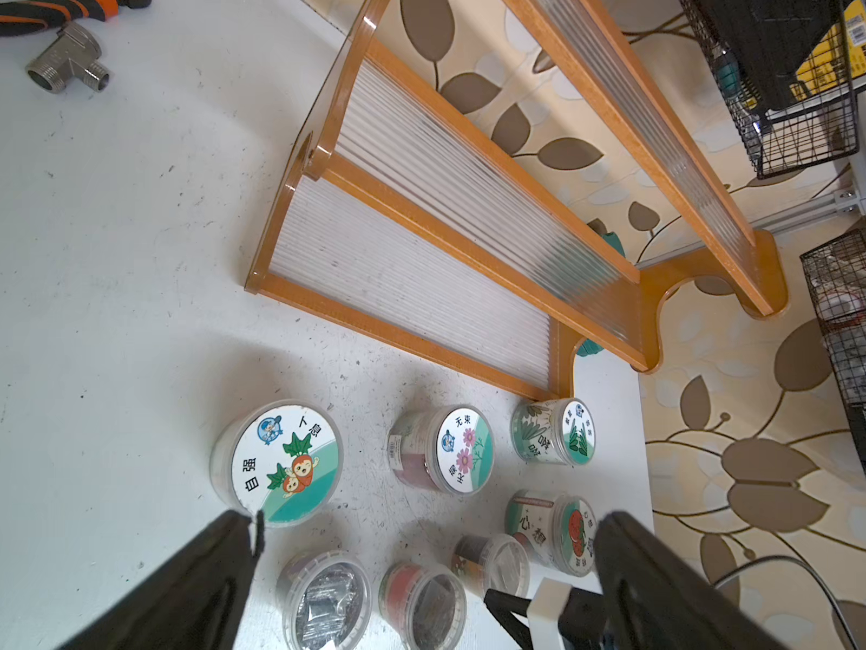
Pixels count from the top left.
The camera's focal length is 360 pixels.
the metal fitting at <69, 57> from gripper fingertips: 0.43 m
